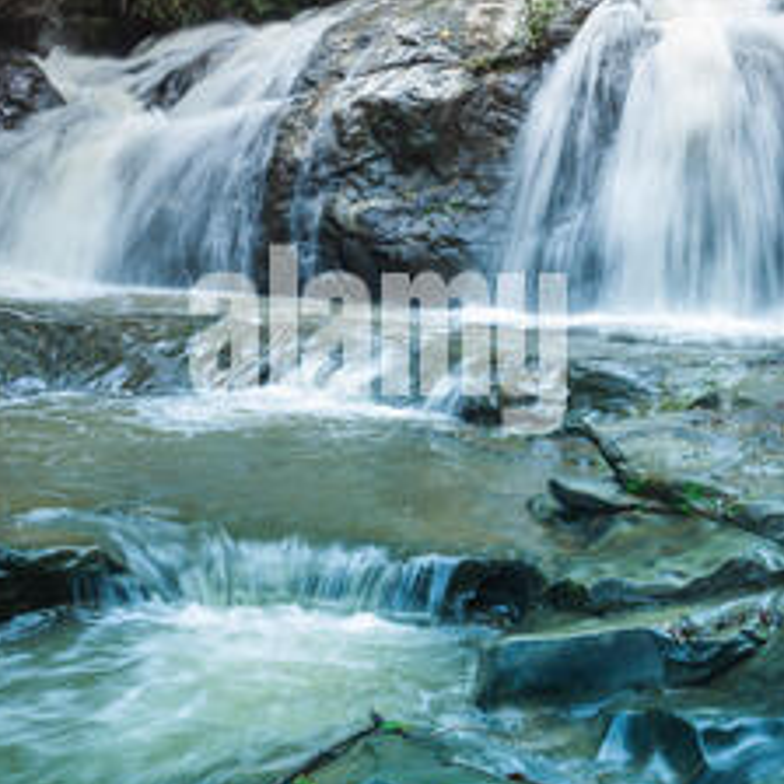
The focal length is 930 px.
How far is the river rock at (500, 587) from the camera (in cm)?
325.0
